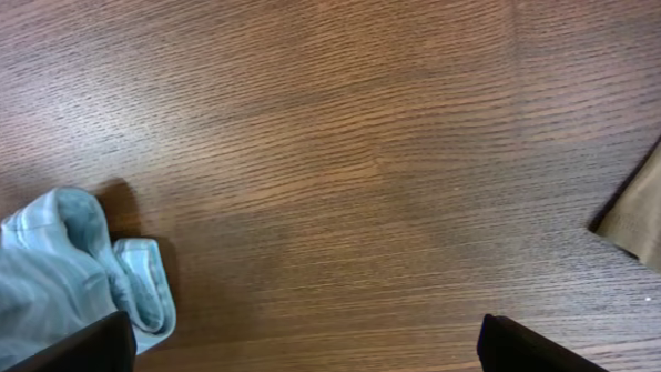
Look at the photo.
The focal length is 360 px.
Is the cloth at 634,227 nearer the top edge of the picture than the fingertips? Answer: yes
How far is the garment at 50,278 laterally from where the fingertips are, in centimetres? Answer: 16.2 cm left
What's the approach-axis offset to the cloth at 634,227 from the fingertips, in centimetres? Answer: 9.1 cm
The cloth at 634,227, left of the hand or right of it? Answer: right
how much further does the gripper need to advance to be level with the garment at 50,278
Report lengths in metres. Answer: 0.105 m
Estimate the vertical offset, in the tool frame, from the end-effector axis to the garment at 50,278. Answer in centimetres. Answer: 6.3 cm down
